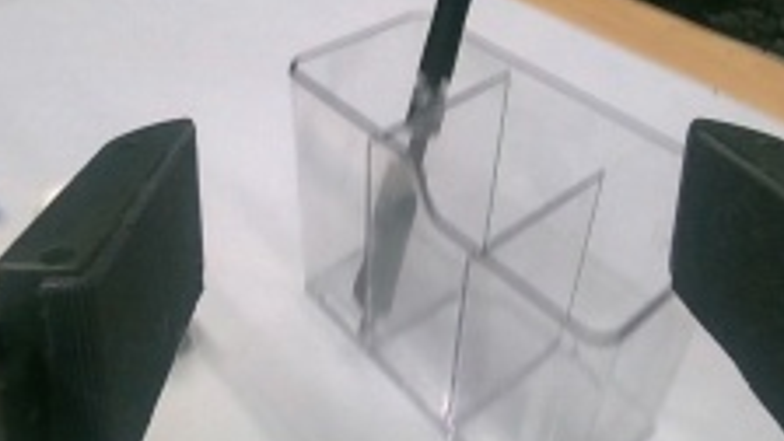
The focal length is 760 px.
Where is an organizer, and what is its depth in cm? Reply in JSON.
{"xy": [519, 323], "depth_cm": 19.1}
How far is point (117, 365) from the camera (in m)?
0.07
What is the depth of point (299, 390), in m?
0.26
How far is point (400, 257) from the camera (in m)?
0.23
